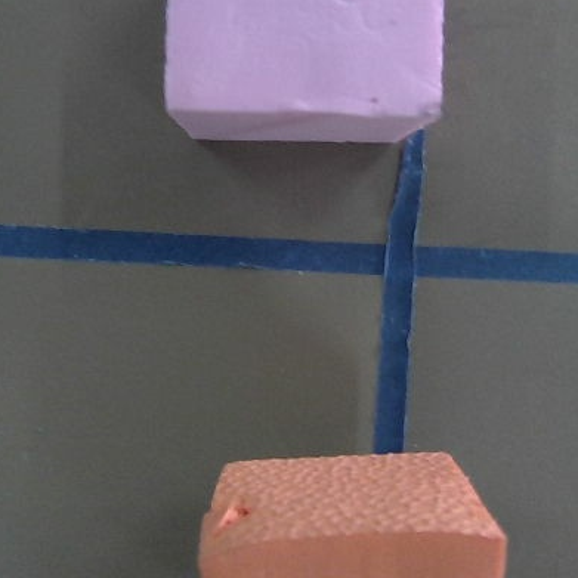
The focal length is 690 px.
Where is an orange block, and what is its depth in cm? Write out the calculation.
Location: (405, 515)
Opposite edges: (206, 515), (490, 515)
Apparent size = 490 - 206 = 284 px
True size ≈ 5.6 cm
Distance = focal length * true size / apparent size = 690 * 5.6 / 284 = 13.6 cm
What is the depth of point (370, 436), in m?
0.216
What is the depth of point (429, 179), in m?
0.216
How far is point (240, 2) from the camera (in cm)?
15.3
